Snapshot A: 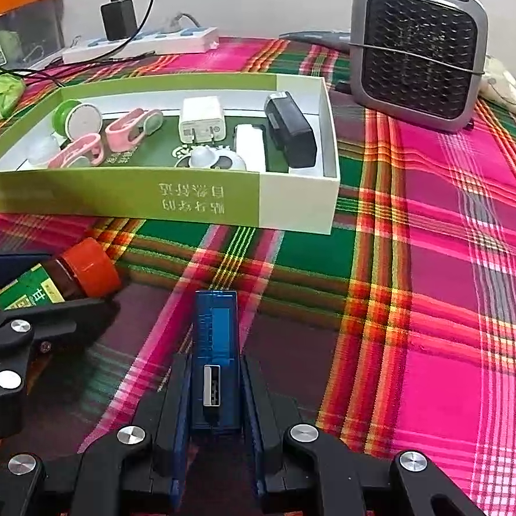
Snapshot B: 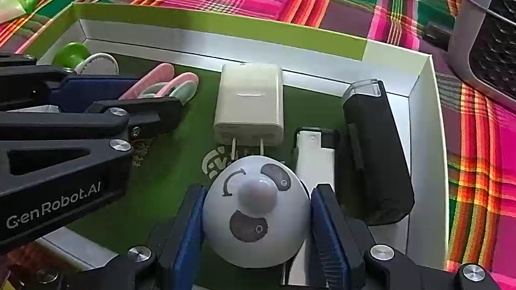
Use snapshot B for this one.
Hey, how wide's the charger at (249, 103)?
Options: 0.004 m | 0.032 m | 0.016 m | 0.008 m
0.032 m

